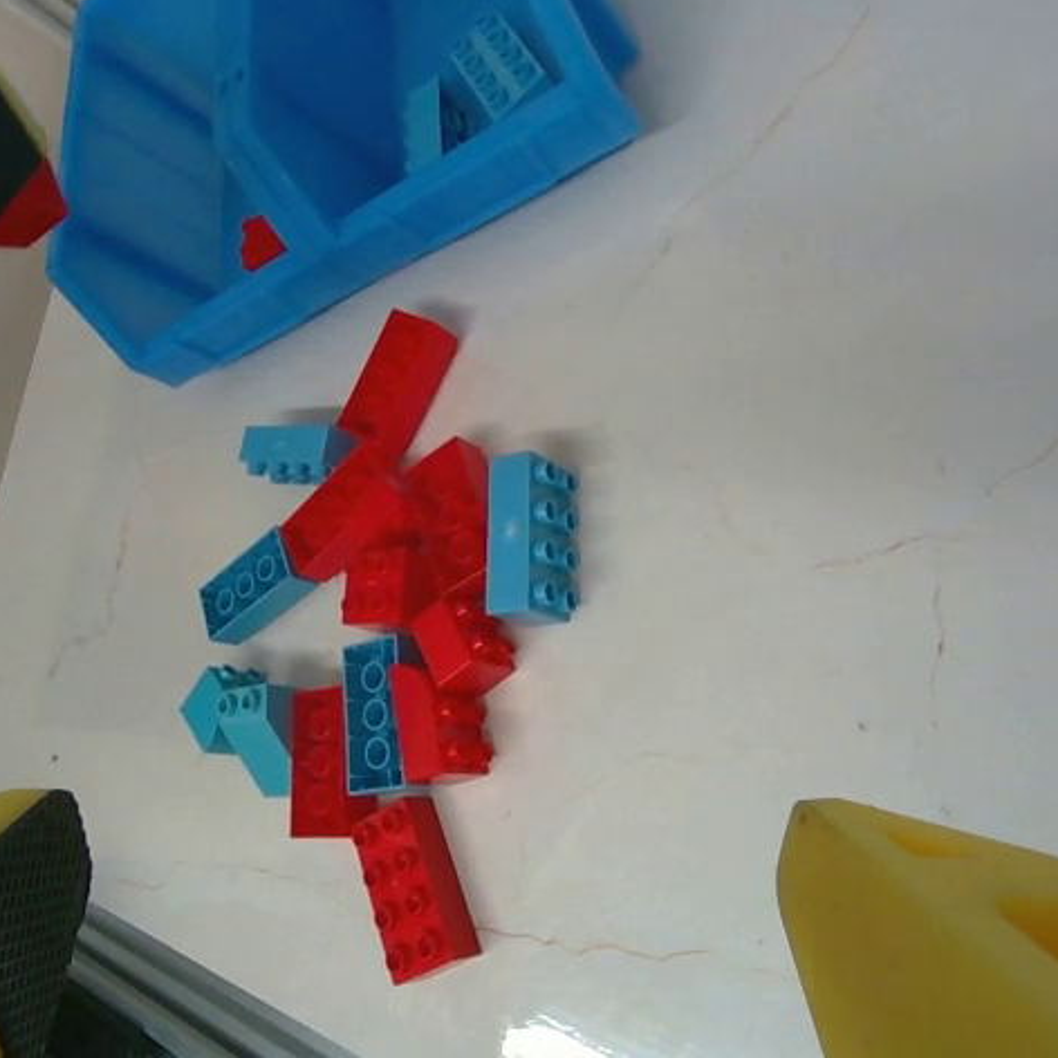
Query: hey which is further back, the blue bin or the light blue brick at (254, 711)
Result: the blue bin
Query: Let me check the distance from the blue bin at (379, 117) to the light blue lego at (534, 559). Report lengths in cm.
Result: 27.7 cm
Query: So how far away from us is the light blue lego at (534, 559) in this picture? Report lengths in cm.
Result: 33.4 cm
